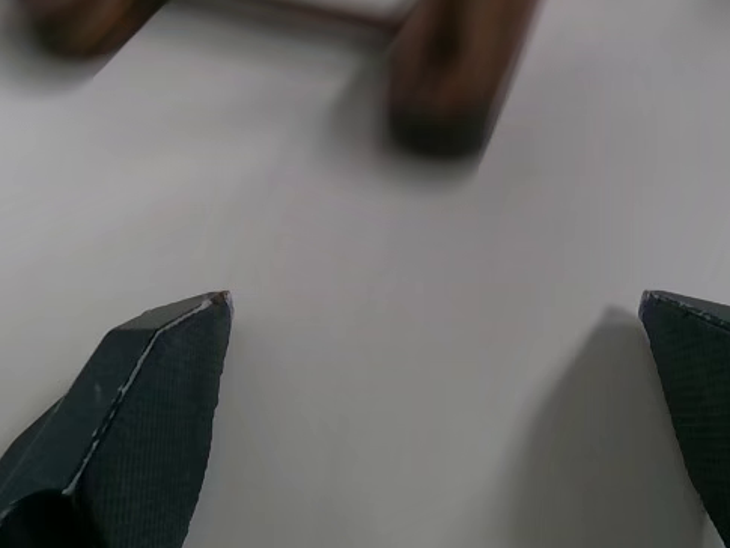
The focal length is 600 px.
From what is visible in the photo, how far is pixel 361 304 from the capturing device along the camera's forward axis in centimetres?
10.6

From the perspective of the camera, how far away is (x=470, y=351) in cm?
10.1

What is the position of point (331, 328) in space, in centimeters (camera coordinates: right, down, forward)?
(-0.6, 0.9, 10.3)

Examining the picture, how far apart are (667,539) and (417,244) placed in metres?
0.063

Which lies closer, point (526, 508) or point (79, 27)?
point (526, 508)

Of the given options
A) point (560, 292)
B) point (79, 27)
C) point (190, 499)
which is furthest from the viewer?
point (79, 27)

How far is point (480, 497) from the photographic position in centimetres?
8.8

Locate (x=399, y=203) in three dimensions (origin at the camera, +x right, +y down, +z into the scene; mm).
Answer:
(7, -14, 119)

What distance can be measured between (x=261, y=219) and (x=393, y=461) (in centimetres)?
5.4

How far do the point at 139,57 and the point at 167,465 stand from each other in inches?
4.30

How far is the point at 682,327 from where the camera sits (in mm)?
86

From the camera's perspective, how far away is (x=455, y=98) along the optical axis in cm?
12.1

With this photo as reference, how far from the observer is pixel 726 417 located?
0.246ft

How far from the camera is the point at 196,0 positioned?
160 mm

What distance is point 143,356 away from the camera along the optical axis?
0.072 metres

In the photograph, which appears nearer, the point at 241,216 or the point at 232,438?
the point at 232,438

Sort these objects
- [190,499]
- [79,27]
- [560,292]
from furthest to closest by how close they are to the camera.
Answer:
1. [79,27]
2. [560,292]
3. [190,499]

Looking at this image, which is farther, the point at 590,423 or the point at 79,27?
the point at 79,27

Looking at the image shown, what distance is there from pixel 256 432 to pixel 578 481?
0.163 ft

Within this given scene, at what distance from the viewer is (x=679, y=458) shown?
91 mm

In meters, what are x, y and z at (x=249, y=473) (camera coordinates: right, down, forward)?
(-0.017, 0.030, 0.089)
